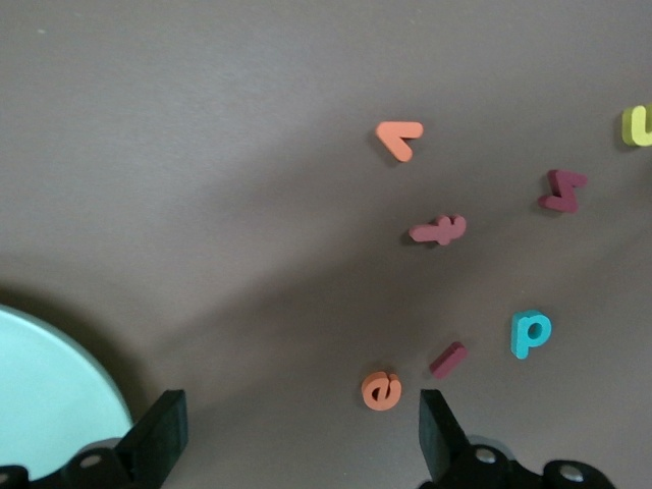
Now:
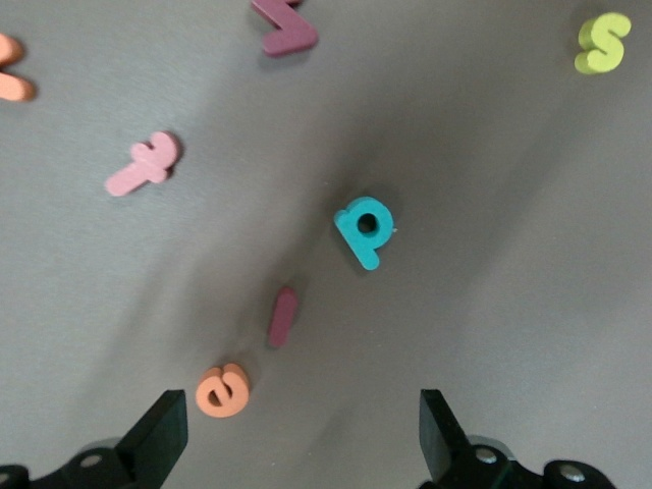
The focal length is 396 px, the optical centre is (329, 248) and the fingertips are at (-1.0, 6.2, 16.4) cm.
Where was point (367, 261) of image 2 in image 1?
[520, 351]
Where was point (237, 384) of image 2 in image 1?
[396, 390]
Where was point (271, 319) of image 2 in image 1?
[441, 358]
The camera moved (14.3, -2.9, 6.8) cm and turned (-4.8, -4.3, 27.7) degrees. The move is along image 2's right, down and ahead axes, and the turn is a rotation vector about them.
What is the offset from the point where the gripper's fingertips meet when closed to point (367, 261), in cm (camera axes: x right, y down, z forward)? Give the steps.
Match in image 1: (520, 351)
Lens distortion: small
Corrected for the turn = (520, 351) rotated by (4.8, 4.3, -27.7) degrees = (575, 211)
Parallax in x = 575 - 367 = 208 px
Pixels from centre = 575 - 329 = 246 px
Depth = (focal length * move right - pixels from centre * move ahead) / parallax = (396 * 14.3 - 246 * 6.8) / 208 = (5662.8 - 1672.8) / 208 = 3990 / 208 = 19.2 cm
Right of the camera = (x - centre x) * depth / focal length = (367 - 329) * 19.2 / 396 = 1.8 cm
Down from the camera = (y - centre y) * depth / focal length = (261 - 248) * 19.2 / 396 = 0.6 cm
From the fingertips = (right, down, depth) - fingertips = (1.8, 0.6, 19.2) - (-1.0, 6.2, 16.4) = (2.8, -5.6, 2.8) cm
If I closed now, would that point be between the fingertips? no
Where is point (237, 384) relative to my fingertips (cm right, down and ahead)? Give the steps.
Match in image 1: (396, 390)
Lens distortion: small
Corrected for the turn = (396, 390) rotated by (4.8, 4.3, -27.7) degrees = (475, 303)
Parallax in x = 475 - 237 = 238 px
Pixels from centre = 475 - 329 = 146 px
Depth = (focal length * move right - pixels from centre * move ahead) / parallax = (396 * 14.3 - 146 * 6.8) / 238 = (5662.8 - 992.8) / 238 = 4670 / 238 = 19.6 cm
Right of the camera = (x - centre x) * depth / focal length = (237 - 329) * 19.6 / 396 = -4.6 cm
Down from the camera = (y - centre y) * depth / focal length = (384 - 248) * 19.6 / 396 = 6.7 cm
From the fingertips = (right, down, depth) - fingertips = (-4.6, 6.7, 19.6) - (-1.0, 6.2, 16.4) = (-3.6, 0.5, 3.2) cm
If I closed now, would that point be between the fingertips? no
